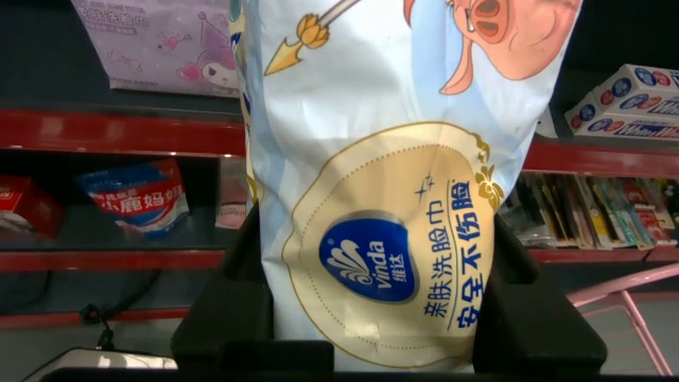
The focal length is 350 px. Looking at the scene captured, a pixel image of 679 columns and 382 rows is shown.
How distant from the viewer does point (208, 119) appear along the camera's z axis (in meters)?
0.347

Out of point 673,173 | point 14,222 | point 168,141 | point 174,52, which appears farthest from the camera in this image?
point 14,222

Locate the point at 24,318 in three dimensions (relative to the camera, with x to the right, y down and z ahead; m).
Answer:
(-0.796, 0.326, 0.868)

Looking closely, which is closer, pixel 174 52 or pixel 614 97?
pixel 174 52

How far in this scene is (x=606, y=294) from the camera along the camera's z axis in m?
0.526

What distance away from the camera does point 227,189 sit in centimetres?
67.9

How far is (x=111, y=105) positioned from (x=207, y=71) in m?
0.099

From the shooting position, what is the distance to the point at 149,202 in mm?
614

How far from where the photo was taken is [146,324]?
95.0cm

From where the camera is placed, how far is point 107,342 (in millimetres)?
871

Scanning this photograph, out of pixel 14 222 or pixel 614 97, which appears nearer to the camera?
pixel 614 97

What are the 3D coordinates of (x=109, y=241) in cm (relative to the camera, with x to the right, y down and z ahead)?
(-44.0, 9.8, 65.9)

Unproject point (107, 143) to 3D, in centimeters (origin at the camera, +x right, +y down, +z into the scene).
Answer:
(-23.3, -4.7, 34.6)

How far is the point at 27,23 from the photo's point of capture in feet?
1.140

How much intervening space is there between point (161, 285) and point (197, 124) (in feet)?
2.510

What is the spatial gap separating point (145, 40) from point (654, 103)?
1.701 ft

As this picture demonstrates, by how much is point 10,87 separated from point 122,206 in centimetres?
32.0

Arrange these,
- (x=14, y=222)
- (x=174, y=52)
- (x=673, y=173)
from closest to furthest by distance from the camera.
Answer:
1. (x=174, y=52)
2. (x=673, y=173)
3. (x=14, y=222)

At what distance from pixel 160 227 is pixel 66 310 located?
1.547 feet

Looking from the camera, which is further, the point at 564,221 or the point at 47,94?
the point at 564,221

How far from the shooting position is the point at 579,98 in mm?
453

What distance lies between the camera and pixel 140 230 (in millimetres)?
659

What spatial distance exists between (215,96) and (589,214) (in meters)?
0.974
